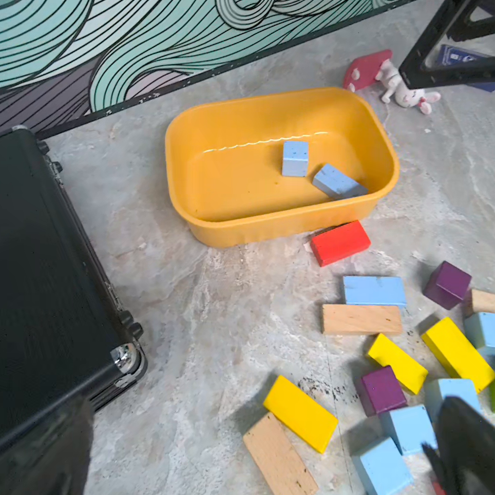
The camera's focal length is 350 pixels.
Before approaching the blue brick located at (384, 474), the arm must first move 9.1 cm to the right and 19.4 cm down.
For the fingers to line up with the yellow tub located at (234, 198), the hand should shift 3.6 cm to the left.
To bring the tool in line with the blue cube located at (491, 333), nudge it right.
The blue cube located at (491, 333) lies ahead of the gripper tips, along the gripper axis, by 17.2 cm.
